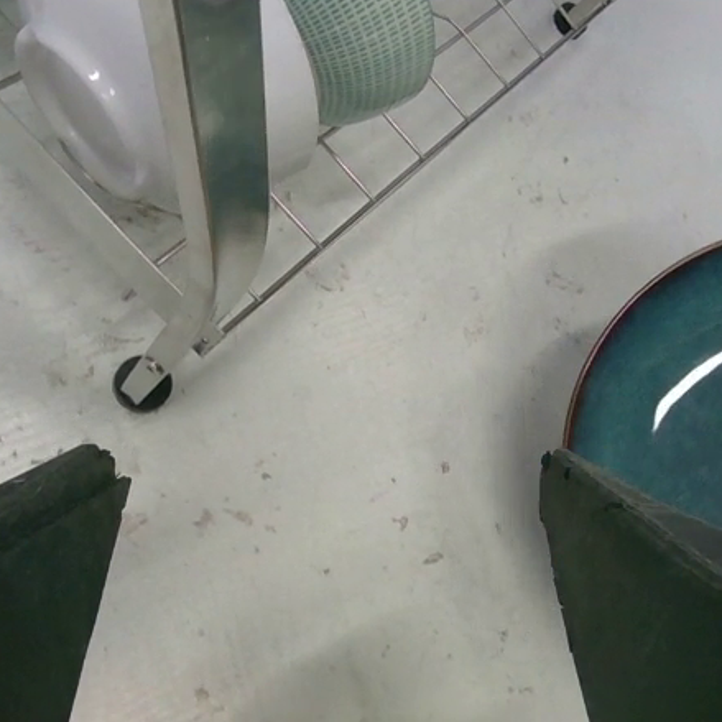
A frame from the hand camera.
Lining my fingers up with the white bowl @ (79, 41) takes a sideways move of 7.2 cm left.
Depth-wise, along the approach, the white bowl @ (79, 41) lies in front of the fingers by 11.7 cm.
